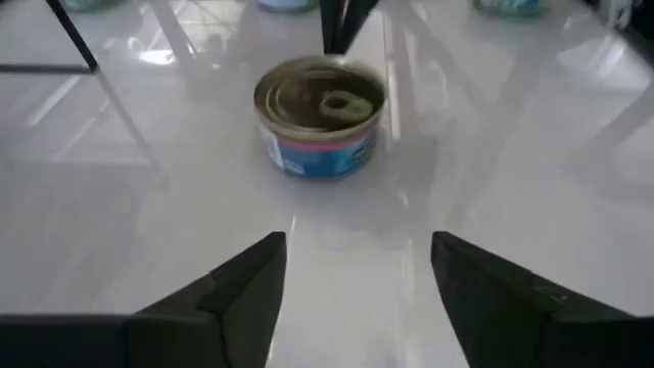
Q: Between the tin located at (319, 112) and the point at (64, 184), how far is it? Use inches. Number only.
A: 7.2
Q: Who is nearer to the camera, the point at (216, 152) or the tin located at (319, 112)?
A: tin located at (319, 112)
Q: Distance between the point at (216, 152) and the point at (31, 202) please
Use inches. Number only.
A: 4.8
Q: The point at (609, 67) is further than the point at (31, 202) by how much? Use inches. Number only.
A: 3.4
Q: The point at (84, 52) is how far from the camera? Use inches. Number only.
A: 11.6
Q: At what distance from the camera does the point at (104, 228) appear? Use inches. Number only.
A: 7.9
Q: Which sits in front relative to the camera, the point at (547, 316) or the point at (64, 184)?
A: point at (547, 316)
